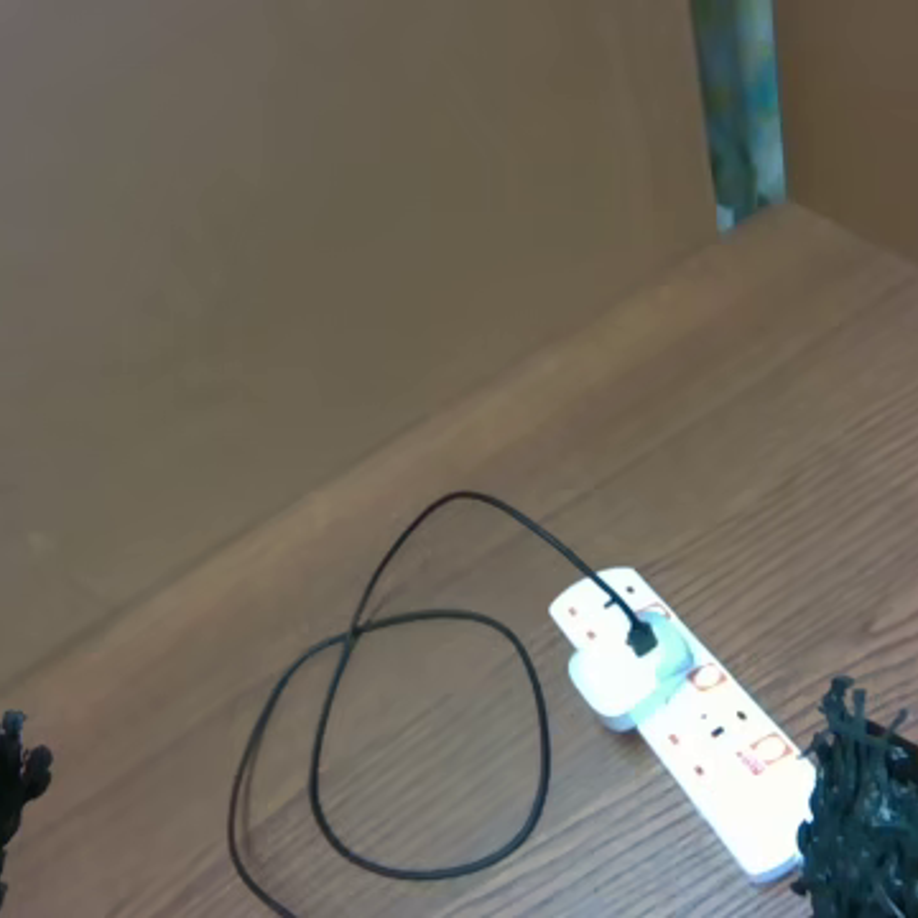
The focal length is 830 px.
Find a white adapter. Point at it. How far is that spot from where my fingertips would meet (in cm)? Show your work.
Where the fingertips would meet: at (421, 760), depth: about 9.5 cm
White adapter: at (666, 692), depth: about 49.0 cm
Forward = object depth - fingertip depth = 49.0 - 9.5 = 39.5 cm
Right of the fingertips: about 14.5 cm
Down from the fingertips: about 10.5 cm
Distance = sqrt(forward^2 + right^2 + down^2) = sqrt(39.5^2 + 14.5^2 + 10.5^2) = 43.4 cm
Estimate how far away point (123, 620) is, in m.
0.76
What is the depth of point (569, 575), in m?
0.61
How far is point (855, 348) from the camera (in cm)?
63.7
